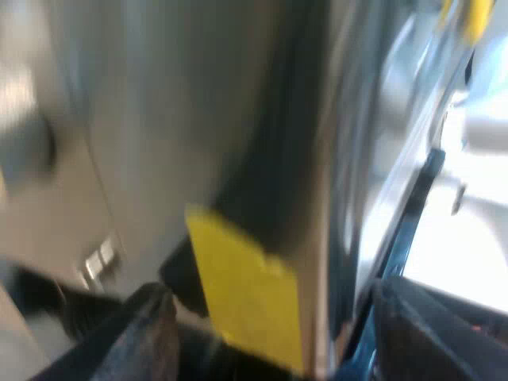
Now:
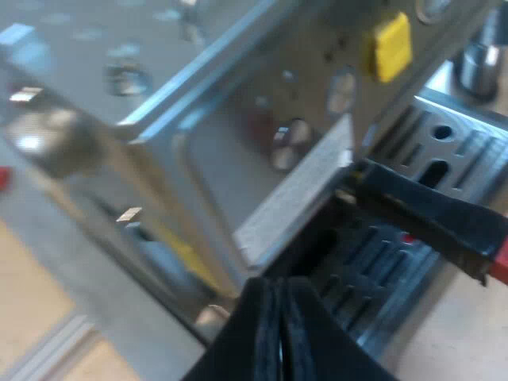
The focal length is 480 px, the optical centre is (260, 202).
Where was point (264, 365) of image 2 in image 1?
on the gripper
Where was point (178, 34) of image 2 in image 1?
out of view
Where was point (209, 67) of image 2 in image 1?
out of view
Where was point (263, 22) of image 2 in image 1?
out of view
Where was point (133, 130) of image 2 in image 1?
out of view
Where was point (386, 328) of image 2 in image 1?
out of view
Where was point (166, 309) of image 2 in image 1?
out of view
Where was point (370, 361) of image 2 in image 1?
on the gripper
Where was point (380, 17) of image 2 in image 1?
out of view
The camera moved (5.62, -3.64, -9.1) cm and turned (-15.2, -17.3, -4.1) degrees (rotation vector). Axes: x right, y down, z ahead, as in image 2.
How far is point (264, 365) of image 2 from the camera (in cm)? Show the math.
Match in image 1: it moves with the camera, so can't triangulate
Depth ≈ 7.9 cm
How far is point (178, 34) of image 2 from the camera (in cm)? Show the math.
Match in image 1: out of view, so can't triangulate
Depth ≈ 13.4 cm
